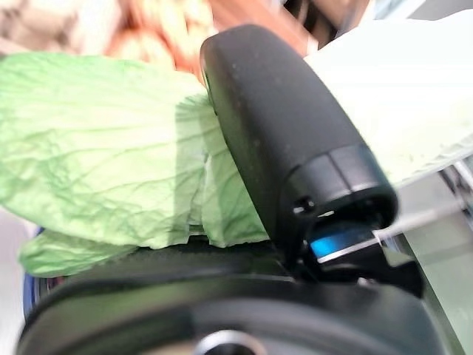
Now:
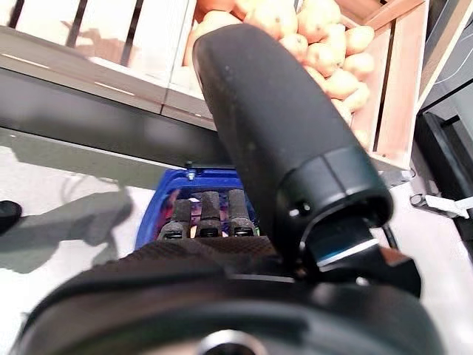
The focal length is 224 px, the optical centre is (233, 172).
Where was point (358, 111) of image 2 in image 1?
hidden
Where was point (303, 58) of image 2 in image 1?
hidden
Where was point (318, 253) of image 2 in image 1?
on the gripper
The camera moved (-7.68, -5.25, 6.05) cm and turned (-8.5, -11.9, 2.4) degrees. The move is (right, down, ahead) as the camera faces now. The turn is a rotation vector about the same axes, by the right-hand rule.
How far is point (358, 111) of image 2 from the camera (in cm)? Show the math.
Same point in image 1: hidden, so can't triangulate
Estimated depth ≈ 46.0 cm
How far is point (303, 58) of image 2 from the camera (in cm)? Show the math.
Same point in image 1: hidden, so can't triangulate
Estimated depth ≈ 38.8 cm
